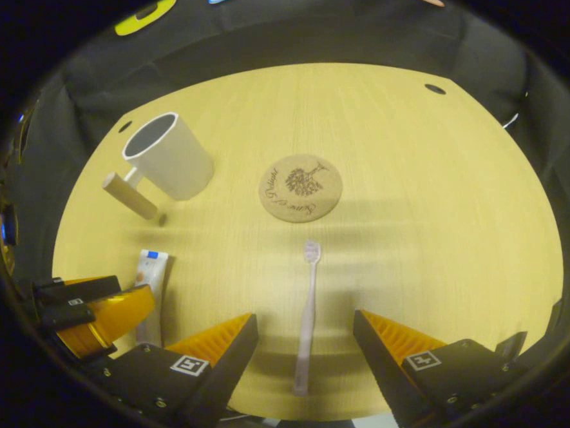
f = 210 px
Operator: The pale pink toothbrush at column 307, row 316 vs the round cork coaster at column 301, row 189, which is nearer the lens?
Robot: That would be the pale pink toothbrush.
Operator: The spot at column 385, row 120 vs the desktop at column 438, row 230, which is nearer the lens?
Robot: That would be the desktop at column 438, row 230.
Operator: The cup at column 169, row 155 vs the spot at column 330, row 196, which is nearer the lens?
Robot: That would be the cup at column 169, row 155.
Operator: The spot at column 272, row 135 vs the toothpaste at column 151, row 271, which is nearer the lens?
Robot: That would be the toothpaste at column 151, row 271.
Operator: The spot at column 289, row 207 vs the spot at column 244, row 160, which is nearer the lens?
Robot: That would be the spot at column 289, row 207.
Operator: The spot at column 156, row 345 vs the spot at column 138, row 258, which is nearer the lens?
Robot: That would be the spot at column 156, row 345.
